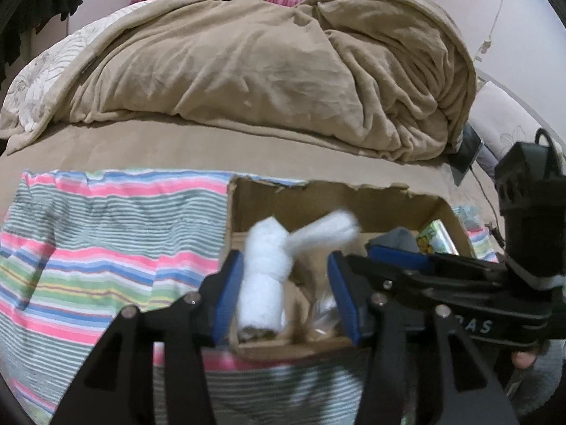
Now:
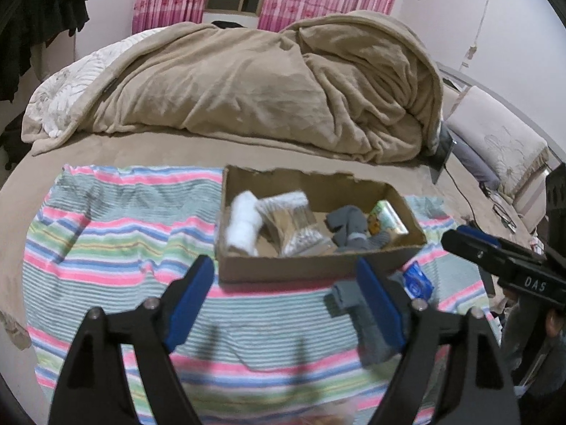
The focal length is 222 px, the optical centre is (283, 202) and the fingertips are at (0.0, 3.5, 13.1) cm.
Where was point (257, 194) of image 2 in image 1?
[284, 223]
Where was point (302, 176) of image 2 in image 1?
[346, 191]
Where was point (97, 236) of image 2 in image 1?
[63, 273]
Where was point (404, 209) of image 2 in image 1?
[459, 232]
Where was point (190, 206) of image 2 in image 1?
[181, 231]
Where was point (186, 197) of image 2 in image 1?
[176, 215]
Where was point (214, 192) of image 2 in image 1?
[215, 210]
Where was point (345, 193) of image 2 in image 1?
[394, 210]
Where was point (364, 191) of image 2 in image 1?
[416, 208]
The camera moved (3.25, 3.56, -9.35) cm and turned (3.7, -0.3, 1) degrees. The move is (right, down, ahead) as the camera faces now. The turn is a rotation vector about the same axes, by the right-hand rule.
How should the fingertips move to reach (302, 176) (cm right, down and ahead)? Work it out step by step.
Match in image 1: (346, 191)
Lens distortion: small
Without the rotation = (346, 191) rotated by (-3.7, 0.3, -1) degrees = (347, 204)
Disparity in x = 347 - 302 = 45 px
Pixels from centre = 347 - 283 = 64 px
Depth = (focal length · move right - pixels from centre · move ahead) / disparity = (222 · 3.25 - 64 · (-9.35)) / 45 = (721.5 - (-598.4)) / 45 = 1319.9 / 45 = 29.3 cm
Right of the camera = (x - centre x) · depth / focal length = (302 - 283) · 29.3 / 222 = 2.5 cm
Down from the camera = (y - centre y) · depth / focal length = (176 - 202) · 29.3 / 222 = -3.4 cm
Offset = (right, down, depth) - fingertips = (2.5, -3.4, 29.3) - (0.0, 3.5, 13.1) = (2.5, -6.9, 16.2) cm
Between the fingers? no
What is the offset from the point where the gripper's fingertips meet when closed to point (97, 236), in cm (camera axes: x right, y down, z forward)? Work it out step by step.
Match in image 1: (63, 273)
Lens distortion: too large to triangulate
Depth by eye ≈ 21.2 cm
Right of the camera ≈ -24.4 cm
Down from the camera ≈ 4.5 cm
Offset = (right, down, depth) - fingertips = (-24.4, 4.5, 21.2) - (0.0, 3.5, 13.1) = (-24.4, 1.0, 8.1) cm
Between the fingers? no
